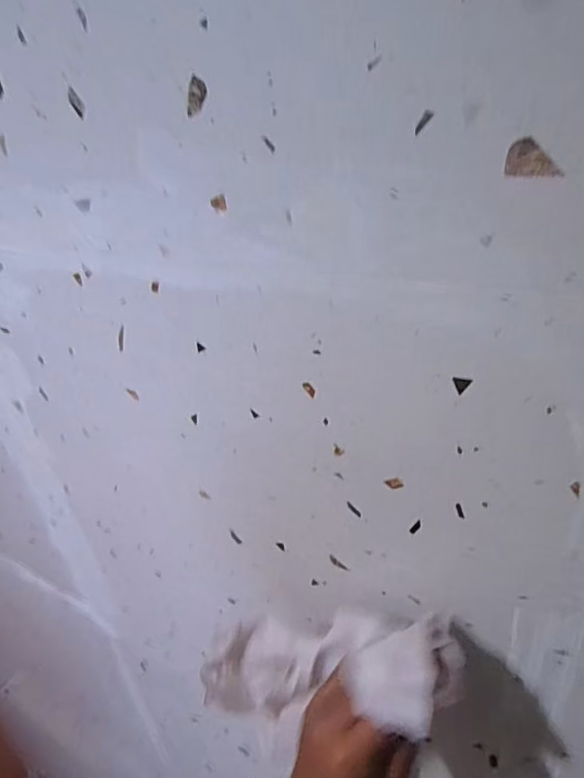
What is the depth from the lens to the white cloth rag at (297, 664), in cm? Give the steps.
Edges: (214, 646), (461, 683)
Actual size across the view ≈ 18.9 cm
Size in pixels = √((461 - 214)² + (683 - 646)²) = 250 px
Focal length ≈ 530 px
Distance from the camera = focal length · actual size / size in pixels = 530 · 18.9 / 250 = 40.1 cm
